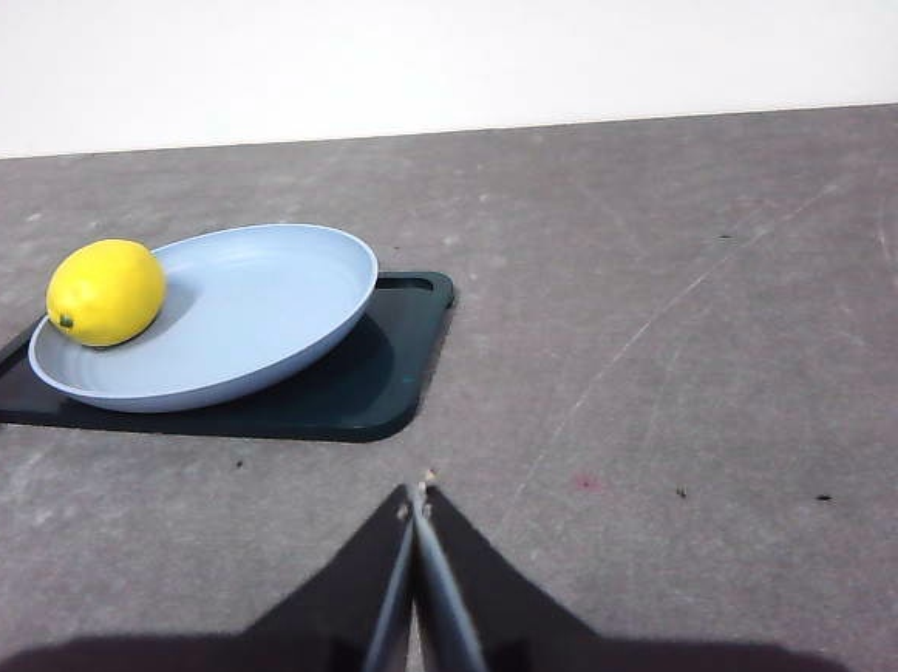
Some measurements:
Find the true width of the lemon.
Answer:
69 millimetres
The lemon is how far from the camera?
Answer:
391 millimetres
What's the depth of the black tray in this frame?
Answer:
356 millimetres
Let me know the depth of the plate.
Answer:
445 millimetres
